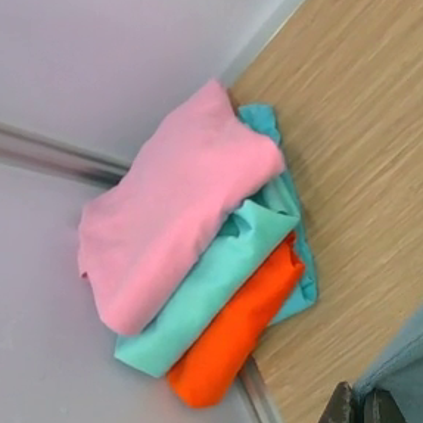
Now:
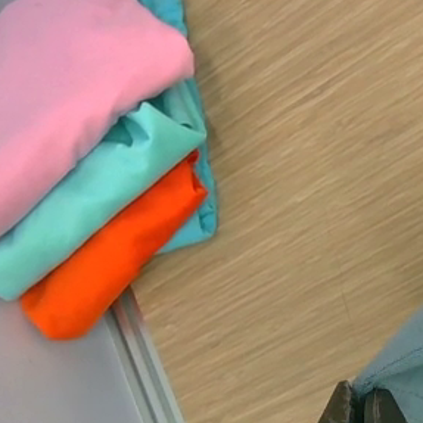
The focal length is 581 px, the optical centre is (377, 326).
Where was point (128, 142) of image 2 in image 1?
[236, 234]
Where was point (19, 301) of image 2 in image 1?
[166, 377]
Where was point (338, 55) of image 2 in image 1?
[404, 130]
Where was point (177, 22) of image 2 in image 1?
[271, 130]
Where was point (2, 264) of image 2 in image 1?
[150, 347]
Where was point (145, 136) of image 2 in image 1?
[248, 227]
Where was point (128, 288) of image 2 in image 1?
[250, 357]
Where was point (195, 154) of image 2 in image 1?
[292, 235]
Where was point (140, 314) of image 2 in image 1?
[262, 380]
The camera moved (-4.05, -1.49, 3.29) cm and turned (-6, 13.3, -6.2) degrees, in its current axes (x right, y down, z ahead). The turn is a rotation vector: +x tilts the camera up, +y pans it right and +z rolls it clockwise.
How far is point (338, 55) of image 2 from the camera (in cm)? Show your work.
In image 1: (404, 130)
Lens distortion: small
Corrected for the turn = (404, 130) rotated by (6, -13.3, 6.2) degrees = (292, 53)
Disparity in x = 292 − 338 = -46 px
Pixels from centre = 292 − 377 = -85 px
Depth = (focal length × move right − pixels from centre × move ahead) ÷ disparity = (581 × (-4.05) − (-85) × 3.29) ÷ (-46) = (-2353.05 − (-279.65)) ÷ (-46) = -2073.4 ÷ (-46) = 45.1 cm
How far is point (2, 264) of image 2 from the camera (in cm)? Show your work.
In image 1: (150, 347)
Lens distortion: too large to triangulate
Estimated depth ≈ 44.5 cm
